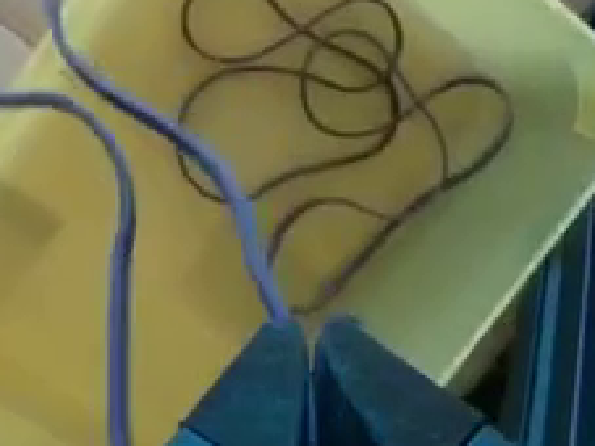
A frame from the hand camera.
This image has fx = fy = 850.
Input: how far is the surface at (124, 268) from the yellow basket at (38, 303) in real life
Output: 28 millimeters
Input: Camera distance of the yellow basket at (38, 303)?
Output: 252 millimeters
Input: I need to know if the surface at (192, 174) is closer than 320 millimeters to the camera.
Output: yep
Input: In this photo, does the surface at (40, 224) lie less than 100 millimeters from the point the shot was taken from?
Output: nope
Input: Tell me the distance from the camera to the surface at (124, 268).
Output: 255 millimeters
